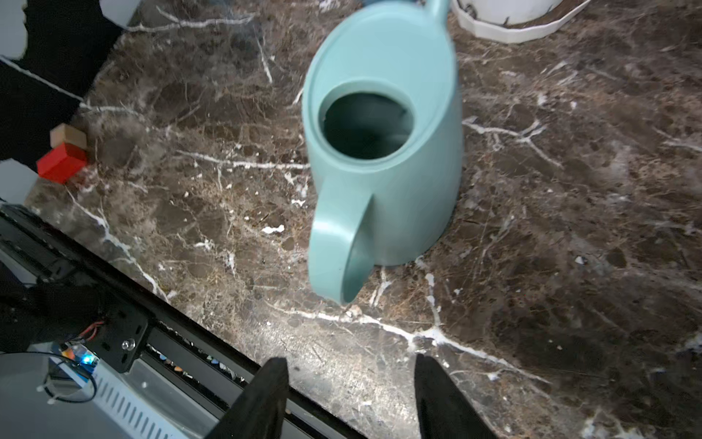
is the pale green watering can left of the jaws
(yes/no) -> no
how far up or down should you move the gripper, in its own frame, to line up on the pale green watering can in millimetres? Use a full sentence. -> In the gripper's frame, the pale green watering can sits relative to its pointing line, up or down, at 87 mm up.
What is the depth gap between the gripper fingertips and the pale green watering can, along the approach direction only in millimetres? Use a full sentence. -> The forward offset of the pale green watering can from the gripper's fingertips along the tool axis is 88 mm.
